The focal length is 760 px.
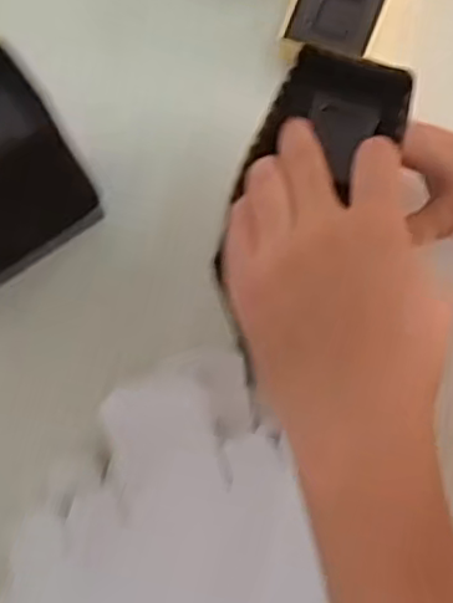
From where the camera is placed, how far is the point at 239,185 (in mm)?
312

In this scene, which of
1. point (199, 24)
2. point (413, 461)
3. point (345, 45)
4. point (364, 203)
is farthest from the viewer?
point (199, 24)

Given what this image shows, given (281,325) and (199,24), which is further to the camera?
(199,24)

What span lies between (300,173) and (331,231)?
28mm

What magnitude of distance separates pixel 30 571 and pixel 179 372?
4.82 inches

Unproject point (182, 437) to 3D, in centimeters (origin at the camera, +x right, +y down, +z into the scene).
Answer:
(-2.2, 7.2, 41.7)

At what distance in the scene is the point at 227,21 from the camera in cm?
52.5

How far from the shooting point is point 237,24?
52.3 centimetres

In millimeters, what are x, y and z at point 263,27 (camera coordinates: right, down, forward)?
(26, -189, 515)

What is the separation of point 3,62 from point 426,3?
0.294 metres

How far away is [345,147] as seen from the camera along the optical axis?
332mm

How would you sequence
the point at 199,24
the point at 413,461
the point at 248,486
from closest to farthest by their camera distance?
the point at 413,461 < the point at 248,486 < the point at 199,24

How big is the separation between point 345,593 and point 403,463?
0.145ft

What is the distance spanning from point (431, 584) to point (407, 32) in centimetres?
38.6

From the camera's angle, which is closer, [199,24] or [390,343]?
[390,343]

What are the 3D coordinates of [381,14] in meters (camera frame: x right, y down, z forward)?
(0.106, -0.197, 0.504)

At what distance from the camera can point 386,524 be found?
0.243 metres

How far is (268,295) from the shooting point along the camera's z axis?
271mm

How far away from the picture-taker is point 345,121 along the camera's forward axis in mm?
332

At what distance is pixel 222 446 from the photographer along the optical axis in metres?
0.416

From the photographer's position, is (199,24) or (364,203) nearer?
(364,203)

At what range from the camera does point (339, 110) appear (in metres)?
0.332

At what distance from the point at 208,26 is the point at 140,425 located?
0.929ft
